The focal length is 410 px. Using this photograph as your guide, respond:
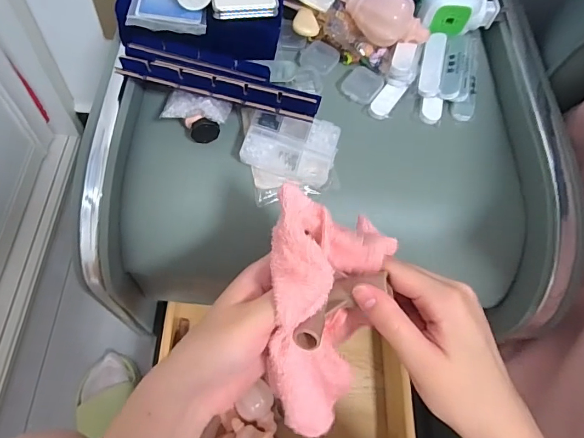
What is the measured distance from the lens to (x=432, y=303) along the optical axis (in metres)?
0.256

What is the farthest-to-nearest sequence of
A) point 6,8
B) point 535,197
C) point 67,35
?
point 67,35
point 6,8
point 535,197

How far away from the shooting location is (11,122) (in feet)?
2.163

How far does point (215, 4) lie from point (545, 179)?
330 mm

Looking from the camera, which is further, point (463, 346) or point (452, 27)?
point (452, 27)

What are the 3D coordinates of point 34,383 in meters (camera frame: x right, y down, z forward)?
(-0.449, 0.285, 0.694)

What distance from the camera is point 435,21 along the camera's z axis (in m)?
0.448

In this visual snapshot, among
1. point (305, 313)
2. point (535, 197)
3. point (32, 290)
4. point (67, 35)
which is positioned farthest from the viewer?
point (32, 290)

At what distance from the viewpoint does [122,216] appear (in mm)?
376

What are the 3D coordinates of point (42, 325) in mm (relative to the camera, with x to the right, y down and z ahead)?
(-457, 193, 722)

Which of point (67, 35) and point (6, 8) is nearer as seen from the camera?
point (6, 8)

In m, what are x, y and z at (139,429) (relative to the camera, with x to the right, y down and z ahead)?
(-0.089, 0.120, 0.241)

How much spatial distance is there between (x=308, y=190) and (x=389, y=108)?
0.124 metres

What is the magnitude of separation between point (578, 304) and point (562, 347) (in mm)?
44

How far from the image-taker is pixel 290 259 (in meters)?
0.250

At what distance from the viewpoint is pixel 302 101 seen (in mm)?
352

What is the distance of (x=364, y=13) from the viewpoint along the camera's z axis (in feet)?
1.329

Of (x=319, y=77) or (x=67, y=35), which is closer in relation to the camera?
(x=319, y=77)

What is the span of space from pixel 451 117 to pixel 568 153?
0.105m

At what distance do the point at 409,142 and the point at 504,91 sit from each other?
0.121m

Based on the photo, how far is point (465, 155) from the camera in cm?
42.8

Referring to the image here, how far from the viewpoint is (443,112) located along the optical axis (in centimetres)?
43.0

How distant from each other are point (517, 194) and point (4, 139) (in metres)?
0.750
